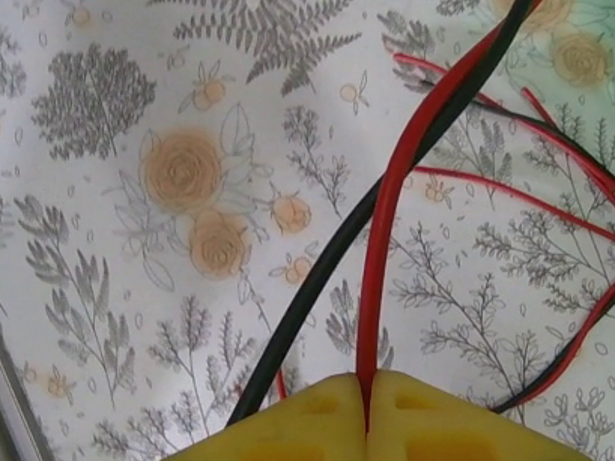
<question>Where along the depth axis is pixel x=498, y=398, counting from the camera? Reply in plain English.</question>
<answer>From the viewpoint of this photo, pixel x=498, y=398 is 27.0cm away.</answer>
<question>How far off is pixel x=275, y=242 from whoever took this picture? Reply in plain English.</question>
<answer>The image puts pixel x=275, y=242 at a depth of 28.5cm.</answer>
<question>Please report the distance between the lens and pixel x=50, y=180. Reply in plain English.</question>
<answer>The z-distance from the camera to pixel x=50, y=180 is 30.0cm.</answer>
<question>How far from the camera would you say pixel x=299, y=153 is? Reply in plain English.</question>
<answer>Pixel x=299, y=153 has a depth from the camera of 28.6cm.</answer>
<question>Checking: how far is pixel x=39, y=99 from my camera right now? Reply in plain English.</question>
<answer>The distance between the lens and pixel x=39, y=99 is 30.3cm.</answer>
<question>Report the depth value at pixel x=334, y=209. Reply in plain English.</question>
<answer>Pixel x=334, y=209 has a depth from the camera of 28.3cm.</answer>
